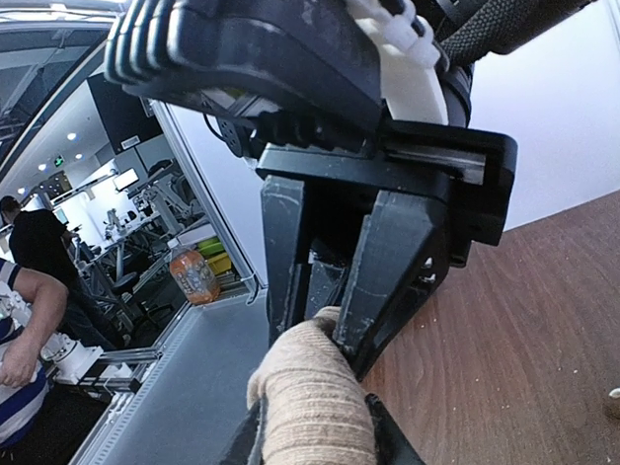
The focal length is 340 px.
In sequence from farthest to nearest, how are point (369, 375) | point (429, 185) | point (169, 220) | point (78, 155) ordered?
point (78, 155)
point (169, 220)
point (369, 375)
point (429, 185)

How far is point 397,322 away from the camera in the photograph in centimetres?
12.7

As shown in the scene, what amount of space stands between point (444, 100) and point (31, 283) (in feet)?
3.56

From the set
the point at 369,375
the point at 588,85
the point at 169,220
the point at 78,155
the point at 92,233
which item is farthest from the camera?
the point at 78,155

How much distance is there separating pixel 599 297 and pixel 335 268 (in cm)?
44.9

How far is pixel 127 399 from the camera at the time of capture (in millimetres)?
603

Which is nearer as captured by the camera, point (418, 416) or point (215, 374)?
point (418, 416)

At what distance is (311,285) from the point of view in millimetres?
146

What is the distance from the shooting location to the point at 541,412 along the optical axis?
268 mm

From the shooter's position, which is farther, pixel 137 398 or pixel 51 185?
pixel 51 185

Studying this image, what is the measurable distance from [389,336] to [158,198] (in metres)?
1.30

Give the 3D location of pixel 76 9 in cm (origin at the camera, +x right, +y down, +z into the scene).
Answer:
(-41.0, -38.9, 39.5)

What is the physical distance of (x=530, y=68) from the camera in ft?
1.64

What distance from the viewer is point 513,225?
2.086 feet

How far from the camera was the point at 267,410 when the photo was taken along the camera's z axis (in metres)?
0.08

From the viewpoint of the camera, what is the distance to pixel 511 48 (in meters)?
0.11

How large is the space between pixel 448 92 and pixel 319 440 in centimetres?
13.0

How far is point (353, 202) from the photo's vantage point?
12.8 cm

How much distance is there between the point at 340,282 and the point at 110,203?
4.03 meters

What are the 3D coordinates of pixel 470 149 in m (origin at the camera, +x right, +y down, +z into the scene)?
(0.051, -0.026, 0.096)

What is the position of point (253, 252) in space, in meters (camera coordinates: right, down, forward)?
(-0.138, 0.048, 0.807)

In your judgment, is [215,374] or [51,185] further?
[51,185]

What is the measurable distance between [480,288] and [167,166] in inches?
30.60
